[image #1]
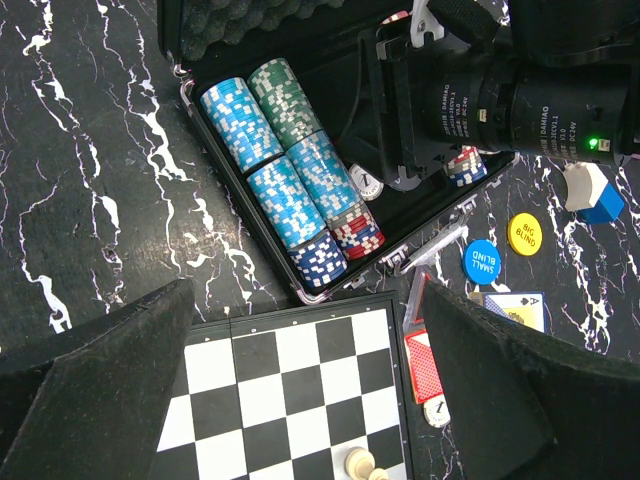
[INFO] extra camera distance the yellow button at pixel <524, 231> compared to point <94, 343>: 37 cm
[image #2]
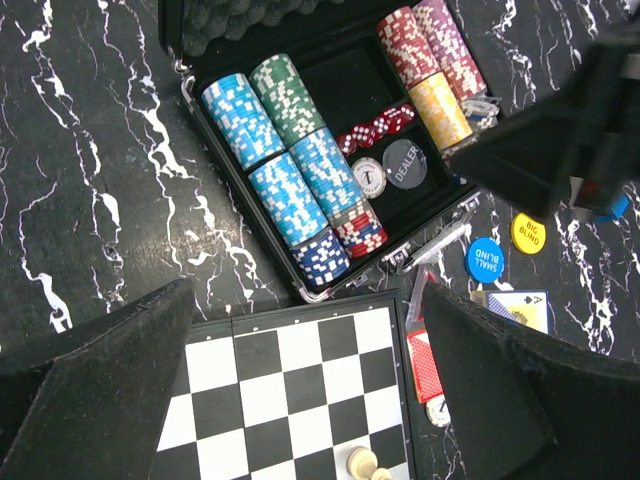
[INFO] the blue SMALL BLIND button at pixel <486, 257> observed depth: 43 cm
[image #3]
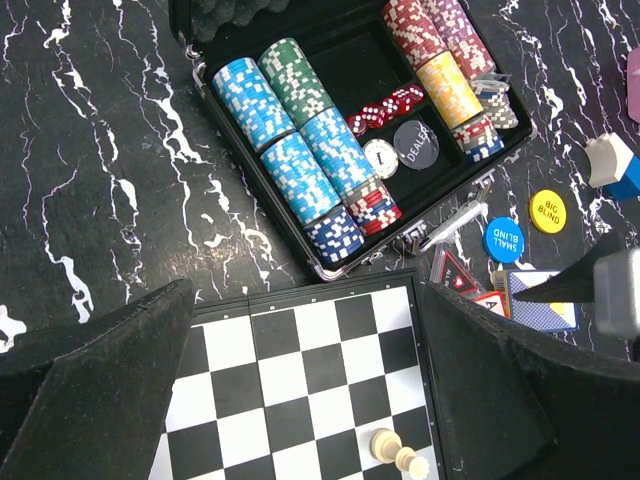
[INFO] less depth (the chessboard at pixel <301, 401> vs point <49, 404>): Point <49, 404>
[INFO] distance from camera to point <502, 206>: 43 cm
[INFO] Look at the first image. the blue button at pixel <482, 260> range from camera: 43 cm
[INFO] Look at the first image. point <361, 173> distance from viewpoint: 38 cm
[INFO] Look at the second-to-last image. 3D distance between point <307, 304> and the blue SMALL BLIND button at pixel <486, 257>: 22 cm
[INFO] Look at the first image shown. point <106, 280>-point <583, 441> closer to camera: Point <583, 441>
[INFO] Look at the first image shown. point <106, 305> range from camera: 30 cm
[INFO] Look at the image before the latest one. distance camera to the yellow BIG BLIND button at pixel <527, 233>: 46 cm
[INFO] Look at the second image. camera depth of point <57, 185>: 29 cm
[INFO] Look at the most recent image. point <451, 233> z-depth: 39 cm
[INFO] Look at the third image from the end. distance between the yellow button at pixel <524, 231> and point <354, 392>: 28 cm
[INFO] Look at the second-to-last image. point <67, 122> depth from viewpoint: 30 cm
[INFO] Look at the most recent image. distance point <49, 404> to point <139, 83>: 32 cm
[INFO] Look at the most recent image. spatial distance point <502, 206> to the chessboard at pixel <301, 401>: 30 cm
